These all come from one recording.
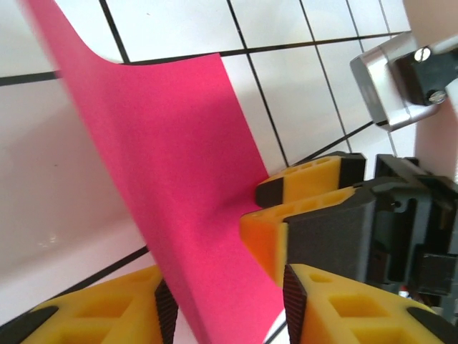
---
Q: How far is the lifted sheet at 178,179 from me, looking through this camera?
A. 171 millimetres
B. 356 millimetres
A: A.
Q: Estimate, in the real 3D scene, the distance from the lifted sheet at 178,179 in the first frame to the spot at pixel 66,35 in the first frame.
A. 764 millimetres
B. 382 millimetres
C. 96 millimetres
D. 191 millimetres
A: C.
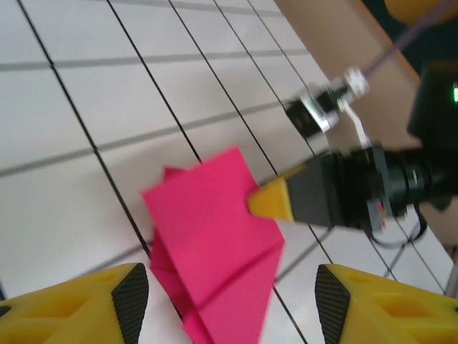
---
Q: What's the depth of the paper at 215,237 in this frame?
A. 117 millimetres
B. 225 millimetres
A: B.
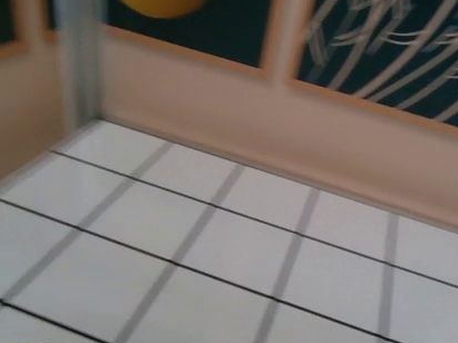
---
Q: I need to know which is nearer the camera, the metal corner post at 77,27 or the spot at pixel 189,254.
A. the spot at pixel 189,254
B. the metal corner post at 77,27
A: A.
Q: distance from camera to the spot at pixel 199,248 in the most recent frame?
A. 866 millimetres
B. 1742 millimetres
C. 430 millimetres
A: C.
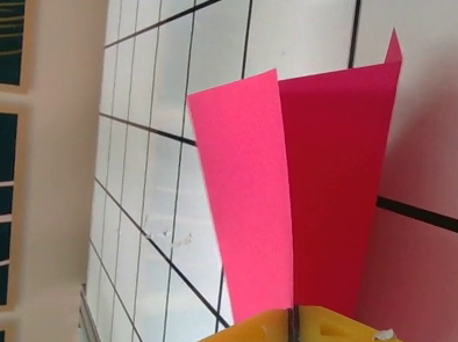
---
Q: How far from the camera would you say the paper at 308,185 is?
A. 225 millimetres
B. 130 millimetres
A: B.
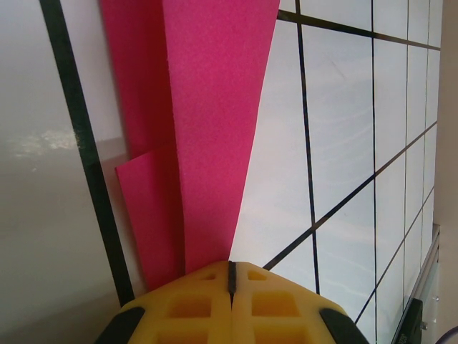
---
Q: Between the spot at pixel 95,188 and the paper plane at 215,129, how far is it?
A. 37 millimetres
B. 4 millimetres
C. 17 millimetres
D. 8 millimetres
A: A.
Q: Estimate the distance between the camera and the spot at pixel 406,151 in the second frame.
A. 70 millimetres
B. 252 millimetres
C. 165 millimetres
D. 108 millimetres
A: B.
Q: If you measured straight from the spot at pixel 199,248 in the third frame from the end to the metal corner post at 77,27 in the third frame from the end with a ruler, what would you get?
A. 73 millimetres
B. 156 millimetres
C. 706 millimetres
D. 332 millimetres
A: D.
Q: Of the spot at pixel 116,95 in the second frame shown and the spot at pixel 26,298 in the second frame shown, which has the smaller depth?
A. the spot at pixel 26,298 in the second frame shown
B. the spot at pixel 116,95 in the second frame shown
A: A.
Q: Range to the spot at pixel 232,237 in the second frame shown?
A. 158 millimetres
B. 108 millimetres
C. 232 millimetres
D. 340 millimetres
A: C.
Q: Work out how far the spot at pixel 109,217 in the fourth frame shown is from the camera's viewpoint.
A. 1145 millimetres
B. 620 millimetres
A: B.
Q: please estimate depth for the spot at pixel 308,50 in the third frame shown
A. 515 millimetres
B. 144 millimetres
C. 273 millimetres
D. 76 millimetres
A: A.
